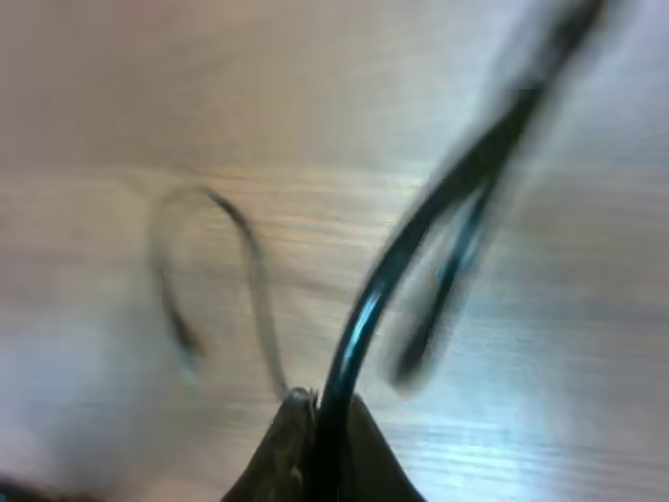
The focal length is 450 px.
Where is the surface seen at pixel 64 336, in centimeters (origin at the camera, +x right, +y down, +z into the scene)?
(-26.0, 8.3, 43.5)

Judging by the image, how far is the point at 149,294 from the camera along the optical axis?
1.221ft

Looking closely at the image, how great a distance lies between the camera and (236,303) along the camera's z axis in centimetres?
33.6

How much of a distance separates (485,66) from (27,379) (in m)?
0.533

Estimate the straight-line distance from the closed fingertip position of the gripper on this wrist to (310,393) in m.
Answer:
0.244

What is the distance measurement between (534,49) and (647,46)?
0.155 feet

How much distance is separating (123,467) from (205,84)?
0.380 m

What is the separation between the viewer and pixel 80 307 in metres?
0.415

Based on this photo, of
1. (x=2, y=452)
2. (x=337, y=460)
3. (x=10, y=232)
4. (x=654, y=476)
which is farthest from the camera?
(x=2, y=452)

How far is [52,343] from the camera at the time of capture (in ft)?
1.465

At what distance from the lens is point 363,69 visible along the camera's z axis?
0.837ft

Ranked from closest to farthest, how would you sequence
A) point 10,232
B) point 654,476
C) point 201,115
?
point 654,476 → point 201,115 → point 10,232

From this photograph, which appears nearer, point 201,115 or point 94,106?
point 201,115

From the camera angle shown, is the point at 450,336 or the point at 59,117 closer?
the point at 450,336

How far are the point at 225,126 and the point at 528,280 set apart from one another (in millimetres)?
213

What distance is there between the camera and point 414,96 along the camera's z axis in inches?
9.74

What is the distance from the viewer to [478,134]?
0.239 meters

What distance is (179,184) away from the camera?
33.0 centimetres

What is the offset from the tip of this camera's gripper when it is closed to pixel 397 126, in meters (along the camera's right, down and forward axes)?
(0.036, -0.105, 0.160)

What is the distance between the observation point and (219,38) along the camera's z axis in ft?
0.943

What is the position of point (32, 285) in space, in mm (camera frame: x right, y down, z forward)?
(-292, 33, 436)

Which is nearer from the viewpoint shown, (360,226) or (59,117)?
(360,226)

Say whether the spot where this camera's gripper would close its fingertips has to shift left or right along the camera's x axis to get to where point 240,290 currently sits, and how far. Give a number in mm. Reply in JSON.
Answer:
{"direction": "left", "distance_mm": 69}

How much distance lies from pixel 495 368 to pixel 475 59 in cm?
17.3

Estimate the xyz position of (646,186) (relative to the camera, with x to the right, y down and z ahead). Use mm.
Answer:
(149, -31, 214)

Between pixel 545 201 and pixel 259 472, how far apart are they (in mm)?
216

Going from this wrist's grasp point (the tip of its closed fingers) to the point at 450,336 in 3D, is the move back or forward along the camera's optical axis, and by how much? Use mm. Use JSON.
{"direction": "forward", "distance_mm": 178}
